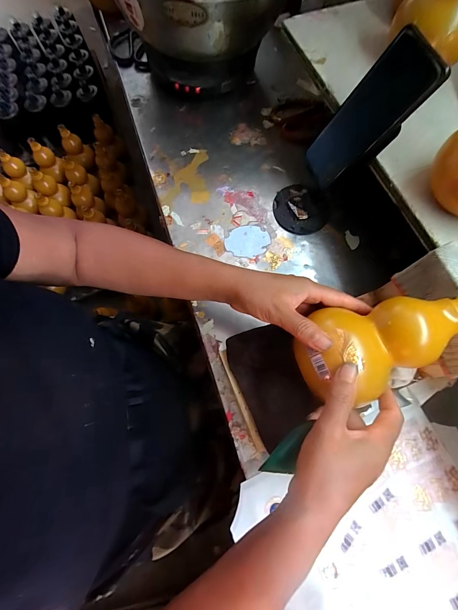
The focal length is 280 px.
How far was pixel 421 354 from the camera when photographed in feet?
0.877

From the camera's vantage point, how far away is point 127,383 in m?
0.341

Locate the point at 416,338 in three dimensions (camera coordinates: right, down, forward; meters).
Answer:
(0.174, 0.031, 0.263)

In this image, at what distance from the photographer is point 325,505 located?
21.8cm

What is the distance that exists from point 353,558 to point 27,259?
18.52 inches

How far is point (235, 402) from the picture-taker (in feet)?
1.209

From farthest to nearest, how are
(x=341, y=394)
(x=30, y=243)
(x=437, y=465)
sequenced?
(x=437, y=465)
(x=30, y=243)
(x=341, y=394)

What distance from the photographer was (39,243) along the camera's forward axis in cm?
28.3

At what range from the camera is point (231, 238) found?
1.463 ft

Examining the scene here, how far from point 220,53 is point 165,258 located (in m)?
0.379

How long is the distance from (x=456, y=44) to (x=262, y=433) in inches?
20.67

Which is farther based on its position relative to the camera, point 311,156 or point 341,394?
point 311,156

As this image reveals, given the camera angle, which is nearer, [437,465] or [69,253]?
[69,253]

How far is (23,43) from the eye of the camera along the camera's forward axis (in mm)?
1028

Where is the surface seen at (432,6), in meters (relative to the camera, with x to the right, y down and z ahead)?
(0.238, -0.351, 0.326)

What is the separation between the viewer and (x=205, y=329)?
1.310 ft

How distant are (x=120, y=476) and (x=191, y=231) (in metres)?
0.333

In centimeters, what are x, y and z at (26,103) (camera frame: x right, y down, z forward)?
(-69.6, -69.3, 95.4)

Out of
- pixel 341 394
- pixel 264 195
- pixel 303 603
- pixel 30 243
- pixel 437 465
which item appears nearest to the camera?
pixel 341 394

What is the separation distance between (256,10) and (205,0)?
79mm

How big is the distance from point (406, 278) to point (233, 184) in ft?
0.997

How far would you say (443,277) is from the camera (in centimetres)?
27.6

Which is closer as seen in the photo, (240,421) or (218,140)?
(240,421)
